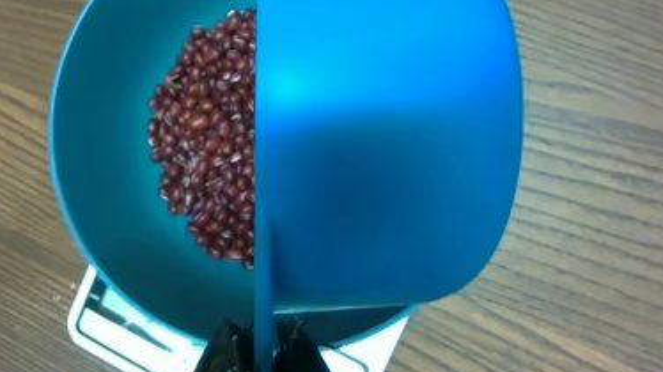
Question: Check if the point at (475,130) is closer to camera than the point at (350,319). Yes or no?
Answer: yes

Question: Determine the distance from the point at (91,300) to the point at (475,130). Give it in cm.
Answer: 25.2

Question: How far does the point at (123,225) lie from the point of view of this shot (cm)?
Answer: 22.8

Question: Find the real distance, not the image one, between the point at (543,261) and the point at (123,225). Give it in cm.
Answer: 20.0

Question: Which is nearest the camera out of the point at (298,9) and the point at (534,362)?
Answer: point at (298,9)

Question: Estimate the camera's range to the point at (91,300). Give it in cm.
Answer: 28.9

